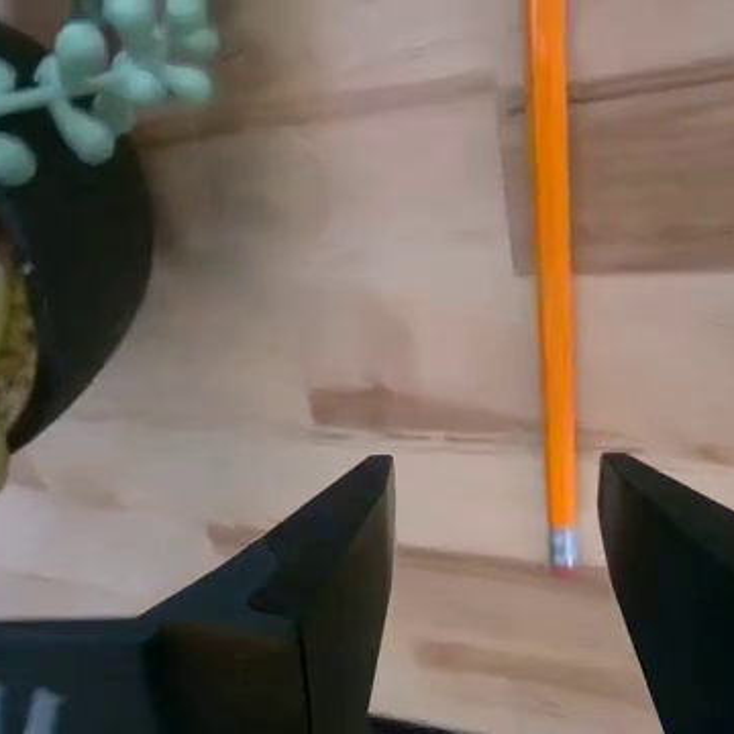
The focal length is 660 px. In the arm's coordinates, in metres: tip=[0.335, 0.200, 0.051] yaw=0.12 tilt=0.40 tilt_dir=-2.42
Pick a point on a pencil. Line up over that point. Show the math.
Pencil: pixel (551, 268)
Where the gripper would land: (566, 331)
Error right in the image: about -0.005 m
Error up in the image: about 0.015 m
Image right, in the arm's axes = (cos(yaw), sin(yaw)) = (cos(0.12), sin(0.12)) = (0.993, 0.120)
Image up, in the arm's axes = (-sin(yaw), cos(yaw)) = (-0.120, 0.993)
Move = error right * image right + error up * image up = -0.005 * (0.993, 0.120) + 0.015 * (-0.120, 0.993) = (-0.007, 0.014) m
Target = tip + move = (0.335, 0.200) + (-0.007, 0.014) = (0.328, 0.214) m
Length of the move = sqrt((-0.007)^2 + 0.014^2) = 0.016 m
Already lined up (within 0.02 m)? 0.016 < 0.02, so yes
